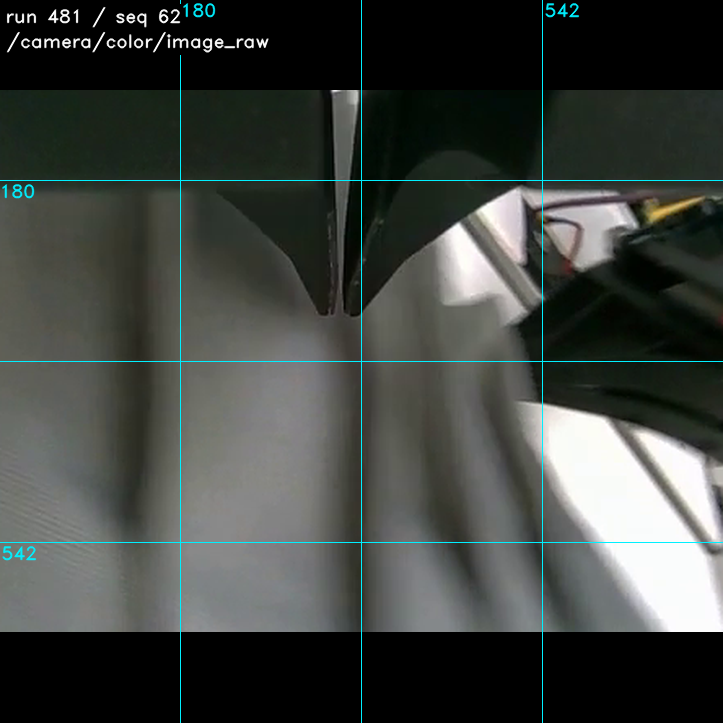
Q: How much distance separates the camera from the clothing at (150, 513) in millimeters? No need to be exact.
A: about 132 mm
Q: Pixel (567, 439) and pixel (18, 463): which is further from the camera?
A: pixel (567, 439)
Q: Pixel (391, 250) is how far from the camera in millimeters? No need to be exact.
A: about 102 mm
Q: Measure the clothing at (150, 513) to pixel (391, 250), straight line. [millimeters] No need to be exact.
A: about 77 mm
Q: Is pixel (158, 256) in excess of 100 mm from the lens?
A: yes
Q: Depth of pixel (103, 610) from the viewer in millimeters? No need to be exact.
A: about 122 mm
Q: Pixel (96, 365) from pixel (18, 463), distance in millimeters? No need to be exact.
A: about 27 mm
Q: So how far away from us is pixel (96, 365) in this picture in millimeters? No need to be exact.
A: about 138 mm
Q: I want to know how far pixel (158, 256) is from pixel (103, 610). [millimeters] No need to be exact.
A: about 81 mm
